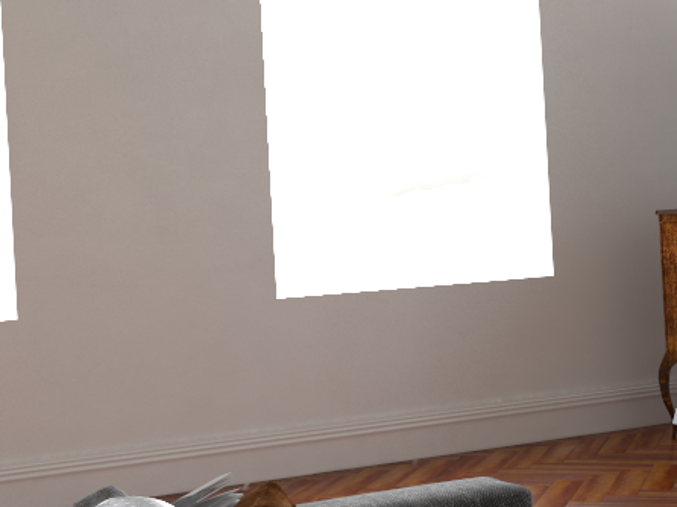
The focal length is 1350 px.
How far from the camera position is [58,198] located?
20.1 feet

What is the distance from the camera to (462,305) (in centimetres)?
707

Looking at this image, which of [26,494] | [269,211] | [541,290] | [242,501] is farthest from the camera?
[541,290]

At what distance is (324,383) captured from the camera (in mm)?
6723

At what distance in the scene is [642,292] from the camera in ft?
24.9

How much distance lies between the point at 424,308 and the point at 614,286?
3.97ft

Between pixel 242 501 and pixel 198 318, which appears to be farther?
pixel 198 318

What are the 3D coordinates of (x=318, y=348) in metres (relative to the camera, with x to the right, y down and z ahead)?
(-0.10, 0.47, 6.71)

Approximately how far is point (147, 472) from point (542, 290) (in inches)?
93.3

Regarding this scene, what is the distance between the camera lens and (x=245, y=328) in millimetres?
6536

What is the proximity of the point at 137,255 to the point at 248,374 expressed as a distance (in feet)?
2.64

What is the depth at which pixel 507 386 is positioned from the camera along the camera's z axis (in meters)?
7.20

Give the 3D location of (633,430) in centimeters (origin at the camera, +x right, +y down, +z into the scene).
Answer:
(162, 97, 747)

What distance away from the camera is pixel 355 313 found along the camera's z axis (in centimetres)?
680

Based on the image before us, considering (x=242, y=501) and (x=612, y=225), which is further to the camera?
(x=612, y=225)

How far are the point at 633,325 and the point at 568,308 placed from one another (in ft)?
1.48

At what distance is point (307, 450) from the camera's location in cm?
667

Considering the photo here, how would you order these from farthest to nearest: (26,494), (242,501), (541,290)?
(541,290) → (26,494) → (242,501)

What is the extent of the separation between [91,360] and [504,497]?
355cm

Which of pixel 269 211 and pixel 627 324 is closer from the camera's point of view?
pixel 269 211

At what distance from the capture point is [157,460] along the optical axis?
6.32m

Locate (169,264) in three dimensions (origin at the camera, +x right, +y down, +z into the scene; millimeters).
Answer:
(-803, 54, 6367)

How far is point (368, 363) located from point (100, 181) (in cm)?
165
